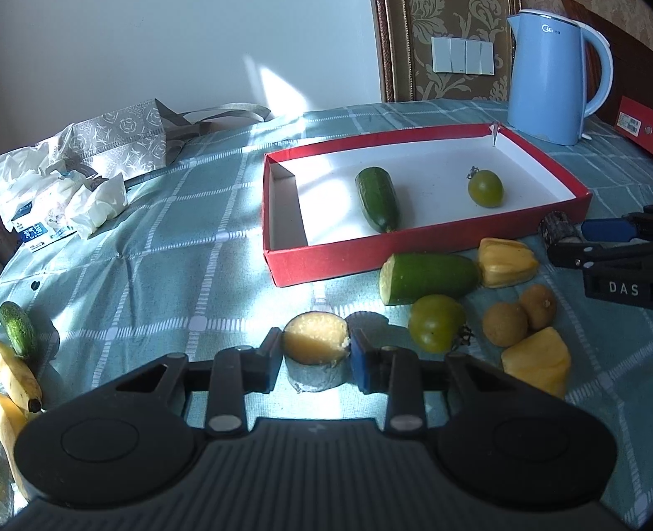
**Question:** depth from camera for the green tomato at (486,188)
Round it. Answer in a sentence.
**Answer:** The z-distance from the camera to the green tomato at (486,188) is 25 cm.

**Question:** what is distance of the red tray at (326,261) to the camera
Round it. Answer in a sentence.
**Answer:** From the lens, the red tray at (326,261) is about 21 cm away.

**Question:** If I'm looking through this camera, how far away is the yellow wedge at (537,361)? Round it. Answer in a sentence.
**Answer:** Along the camera's viewing axis, the yellow wedge at (537,361) is 13 cm out.

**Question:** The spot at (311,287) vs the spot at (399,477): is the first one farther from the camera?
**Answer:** yes

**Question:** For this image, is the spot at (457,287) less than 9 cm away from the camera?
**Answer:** no

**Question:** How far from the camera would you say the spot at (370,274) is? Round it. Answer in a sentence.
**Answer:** The spot at (370,274) lies at roughly 23 cm from the camera.

